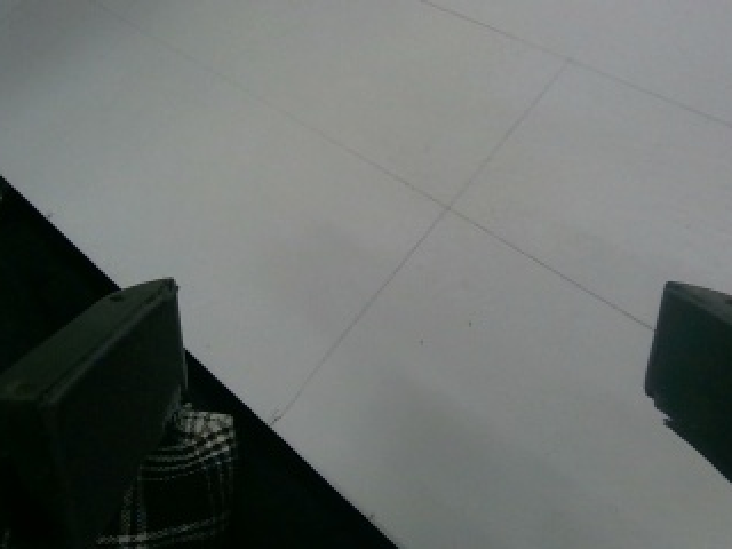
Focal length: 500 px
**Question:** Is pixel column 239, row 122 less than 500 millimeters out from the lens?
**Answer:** Yes.

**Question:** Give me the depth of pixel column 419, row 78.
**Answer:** 9 inches.

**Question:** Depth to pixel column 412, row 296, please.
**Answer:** 8 inches.

